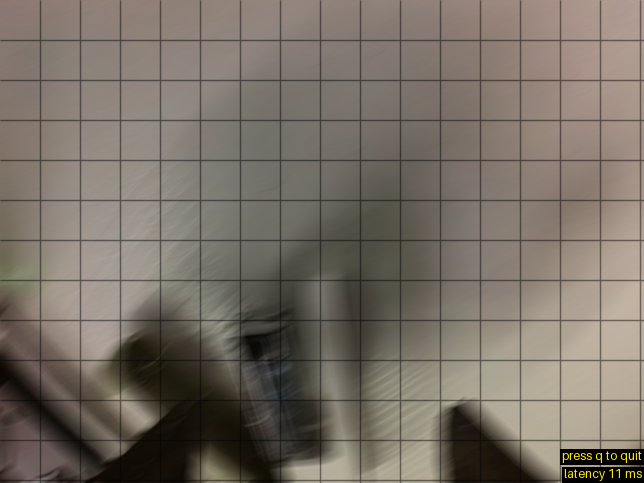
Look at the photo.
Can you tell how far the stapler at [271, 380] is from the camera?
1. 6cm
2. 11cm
2
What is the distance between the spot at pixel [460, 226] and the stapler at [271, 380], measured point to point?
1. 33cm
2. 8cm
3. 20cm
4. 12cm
2
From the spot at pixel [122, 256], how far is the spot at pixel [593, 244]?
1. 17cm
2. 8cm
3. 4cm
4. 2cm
1
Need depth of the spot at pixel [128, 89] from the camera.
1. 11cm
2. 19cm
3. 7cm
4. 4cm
1
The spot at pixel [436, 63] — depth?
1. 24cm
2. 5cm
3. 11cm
3
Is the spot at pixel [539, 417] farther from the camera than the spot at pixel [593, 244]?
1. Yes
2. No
1
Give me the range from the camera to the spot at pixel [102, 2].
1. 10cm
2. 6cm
1
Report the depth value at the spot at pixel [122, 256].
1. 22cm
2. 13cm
2
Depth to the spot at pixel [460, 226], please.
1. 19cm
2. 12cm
2
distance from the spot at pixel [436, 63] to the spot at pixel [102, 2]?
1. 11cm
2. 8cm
1
